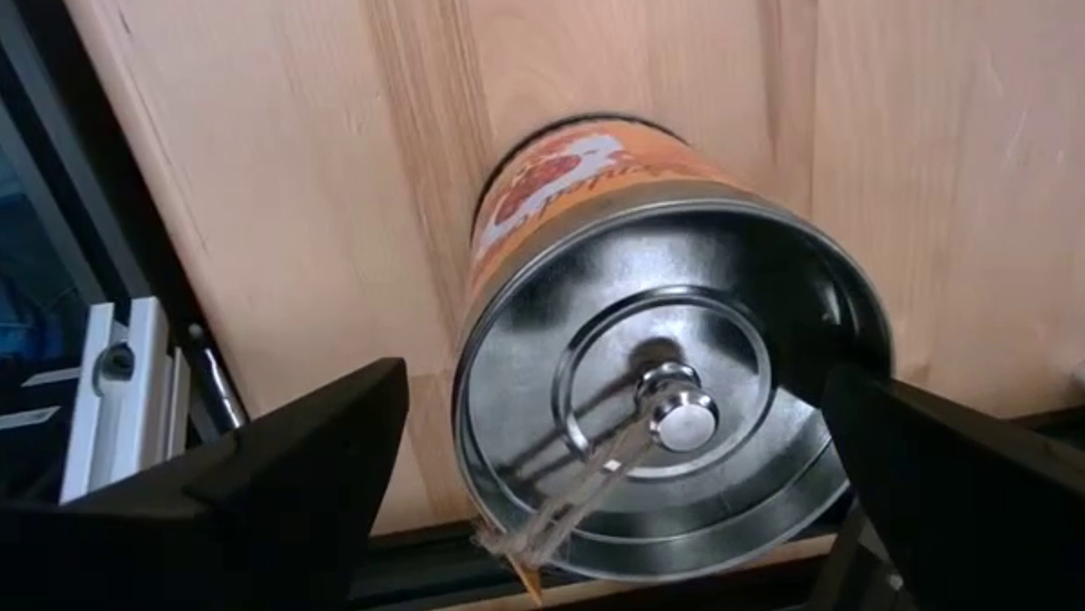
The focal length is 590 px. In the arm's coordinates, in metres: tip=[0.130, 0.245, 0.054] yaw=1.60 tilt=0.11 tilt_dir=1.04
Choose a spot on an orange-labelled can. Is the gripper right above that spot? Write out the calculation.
Orange-labelled can: at (662, 354)
Spot straight below the gripper: (624, 384)
Offset right in the picture ~ 0.005 m
Offset up in the picture ~ 0.009 m
Picture right, in the arm's axes = (cos(yaw), sin(yaw)) = (cos(1.60), sin(1.60)) = (-0.029, 1.000)
Picture up, in the arm's axes = (-sin(yaw), cos(yaw)) = (-1.000, -0.029)
Move = offset right * picture right + offset up * picture up = 0.005 * (-0.029, 1.000) + 0.009 * (-1.000, -0.029) = (-0.009, 0.005) m
New position = tip + move = (0.130, 0.245) + (-0.009, 0.005) = (0.121, 0.250) m
Length of the move = sqrt((-0.009)**2 + 0.005**2) = 0.010 m
Lined up (within 0.02 m)? 0.010 < 0.02, so yes
